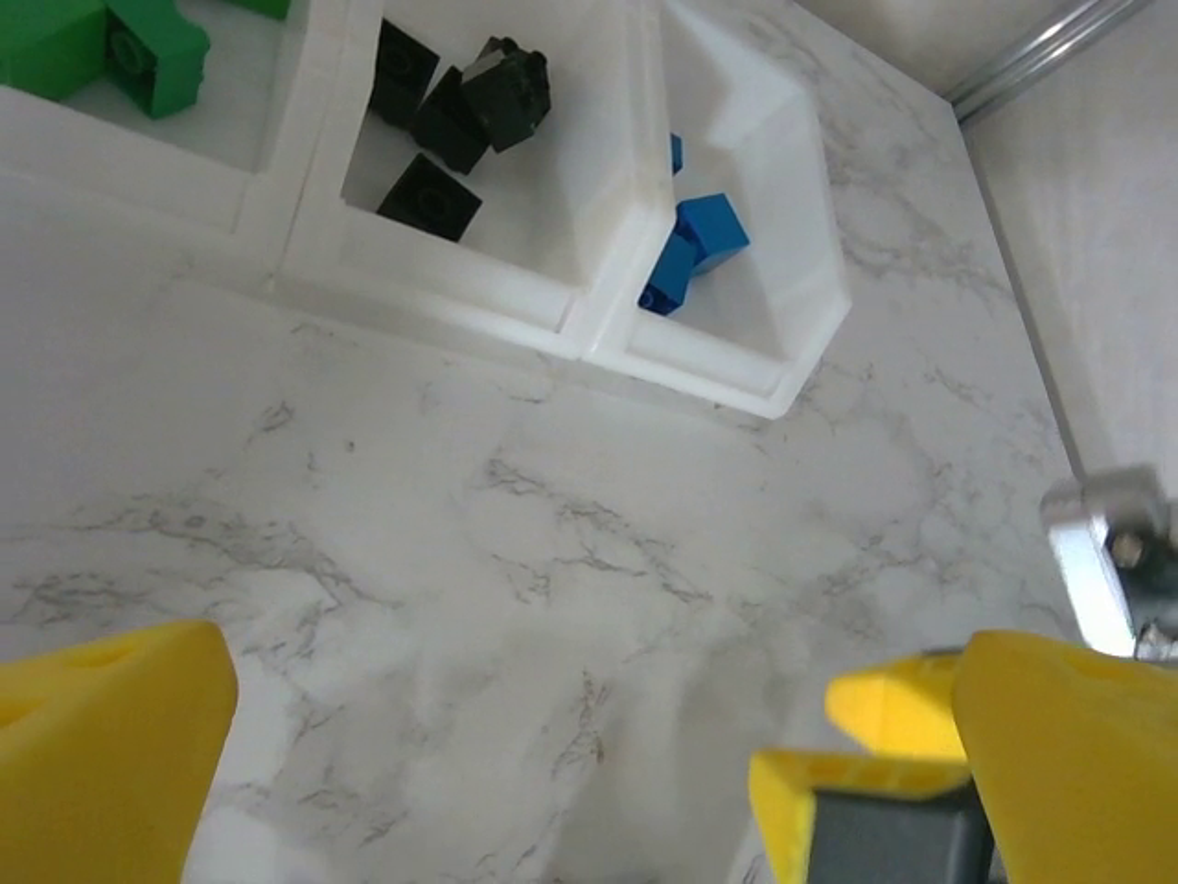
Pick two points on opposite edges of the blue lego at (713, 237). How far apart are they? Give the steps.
Physical size ≈ 3.5 cm
Opposite edges: (698, 199), (723, 263)
Size in the image = sqrt((723 - 698)^2 + (263 - 199)^2) = 69 px
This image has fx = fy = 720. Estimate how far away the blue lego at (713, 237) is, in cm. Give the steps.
Depth = focal length * physical size / size in the image = 720 * 3.5 / 69 = 36.5 cm
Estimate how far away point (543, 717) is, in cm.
27.1
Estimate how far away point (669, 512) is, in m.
0.339
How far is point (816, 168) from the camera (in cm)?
36.6
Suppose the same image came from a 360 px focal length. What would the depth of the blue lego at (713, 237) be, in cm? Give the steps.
Depth = focal length * physical size / size in the image = 360 * 3.5 / 69 = 18.3 cm
